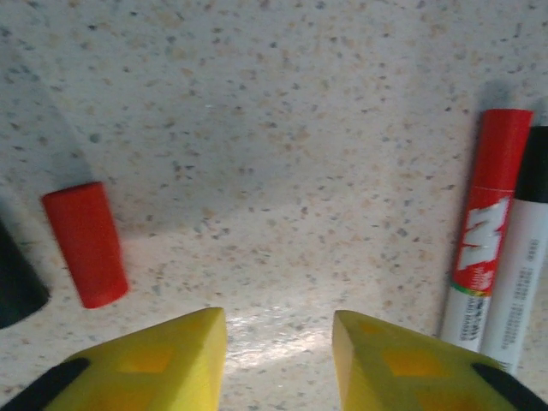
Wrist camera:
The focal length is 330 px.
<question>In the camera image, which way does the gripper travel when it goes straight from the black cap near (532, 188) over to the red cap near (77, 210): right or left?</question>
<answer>left</answer>
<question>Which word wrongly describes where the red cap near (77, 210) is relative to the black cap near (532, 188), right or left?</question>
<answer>right</answer>
